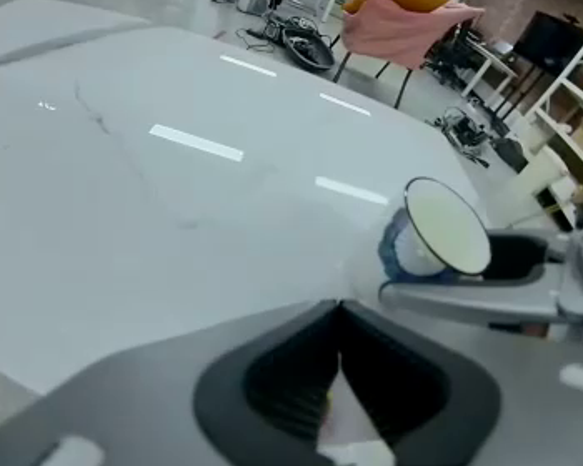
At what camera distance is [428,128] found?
0.442 m

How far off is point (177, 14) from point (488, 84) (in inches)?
169.14

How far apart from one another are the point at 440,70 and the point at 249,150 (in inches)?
165.62

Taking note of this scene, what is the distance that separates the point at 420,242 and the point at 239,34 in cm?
187.3

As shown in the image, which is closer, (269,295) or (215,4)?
(269,295)

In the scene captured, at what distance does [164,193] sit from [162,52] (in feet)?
0.847

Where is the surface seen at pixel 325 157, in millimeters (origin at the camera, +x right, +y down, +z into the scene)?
(40, -90, 287)

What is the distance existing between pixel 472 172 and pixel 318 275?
1.730 metres

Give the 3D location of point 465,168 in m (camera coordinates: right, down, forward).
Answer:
(1.158, -0.393, 1.389)

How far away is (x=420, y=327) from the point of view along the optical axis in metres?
0.208

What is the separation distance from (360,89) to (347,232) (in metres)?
1.640

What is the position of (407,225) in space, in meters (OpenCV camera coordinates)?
(0.068, -0.003, 0.138)

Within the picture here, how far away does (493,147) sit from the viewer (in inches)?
74.34

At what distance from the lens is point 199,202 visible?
0.208m

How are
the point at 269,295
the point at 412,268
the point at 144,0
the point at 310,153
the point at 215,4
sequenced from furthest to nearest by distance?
the point at 215,4, the point at 144,0, the point at 310,153, the point at 269,295, the point at 412,268

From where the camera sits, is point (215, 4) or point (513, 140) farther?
point (513, 140)

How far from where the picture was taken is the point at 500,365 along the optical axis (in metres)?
0.206

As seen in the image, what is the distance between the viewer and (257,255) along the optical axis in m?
0.201

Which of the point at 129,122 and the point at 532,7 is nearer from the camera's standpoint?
the point at 129,122

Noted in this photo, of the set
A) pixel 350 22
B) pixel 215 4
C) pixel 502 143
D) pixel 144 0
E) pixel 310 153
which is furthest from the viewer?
pixel 502 143

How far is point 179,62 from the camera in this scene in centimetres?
29.6

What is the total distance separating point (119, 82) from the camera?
9.48 inches

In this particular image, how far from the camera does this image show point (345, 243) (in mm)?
232
